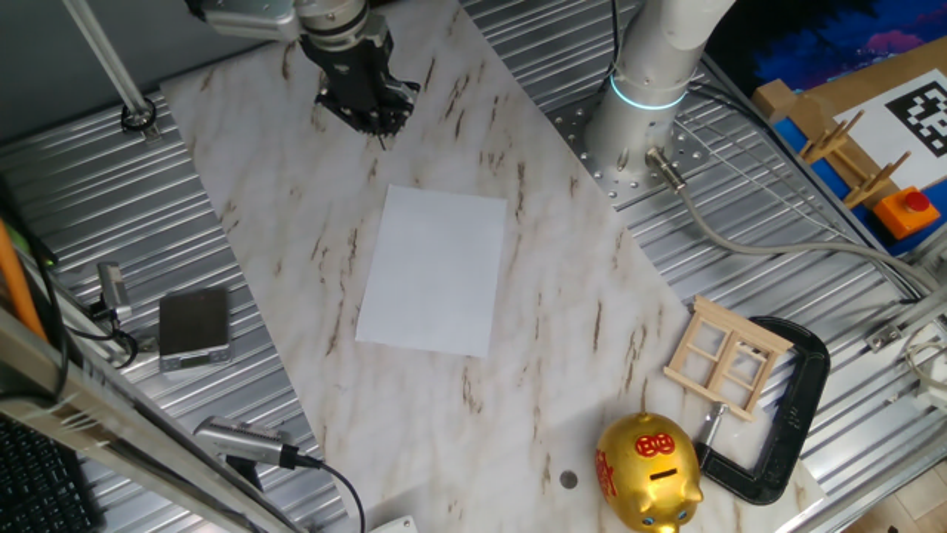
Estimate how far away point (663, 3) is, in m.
0.898
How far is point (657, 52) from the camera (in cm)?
97.9
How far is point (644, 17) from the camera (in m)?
0.961
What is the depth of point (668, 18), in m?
0.913
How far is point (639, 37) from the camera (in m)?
0.985
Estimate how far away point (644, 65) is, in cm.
101.0
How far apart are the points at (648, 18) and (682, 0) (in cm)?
8.0
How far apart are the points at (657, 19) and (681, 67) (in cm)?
9.7
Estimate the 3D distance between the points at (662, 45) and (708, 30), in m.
0.064
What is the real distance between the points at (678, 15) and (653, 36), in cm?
6.5
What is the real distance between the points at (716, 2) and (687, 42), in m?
0.070
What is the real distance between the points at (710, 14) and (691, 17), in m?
0.032
